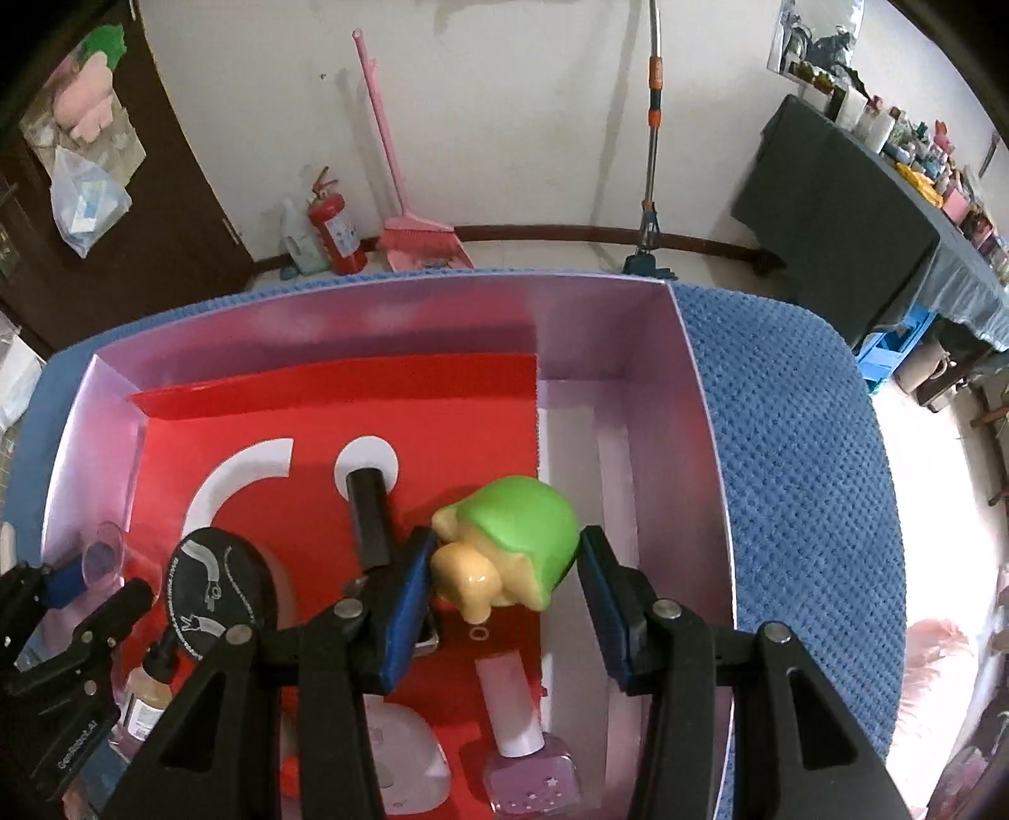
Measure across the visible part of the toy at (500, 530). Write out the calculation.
Real size ~ 3.7 cm
Opposite edges: (491, 483), (516, 603)
Size in the image = sqrt((516 - 491)**2 + (603 - 483)**2) = 123 px
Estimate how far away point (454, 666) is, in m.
0.133
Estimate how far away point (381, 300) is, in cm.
13.1
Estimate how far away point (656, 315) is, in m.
0.127
